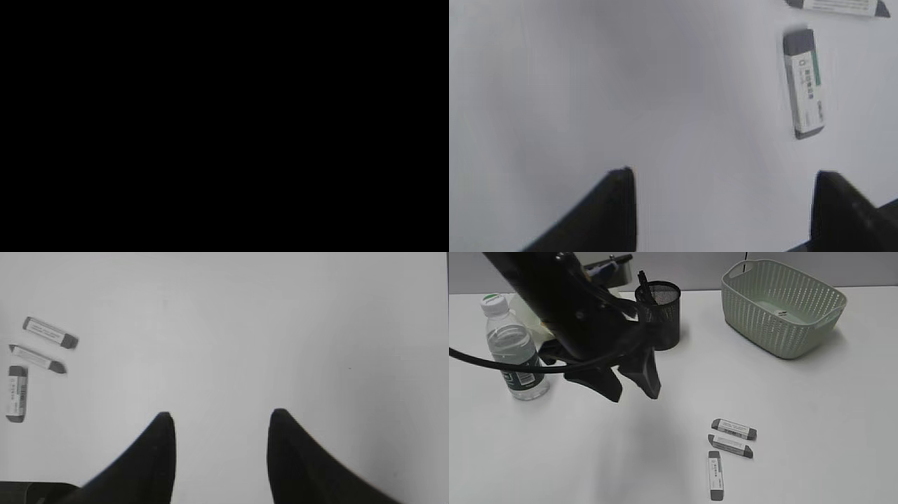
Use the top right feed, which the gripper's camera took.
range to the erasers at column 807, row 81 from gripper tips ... 152 mm.
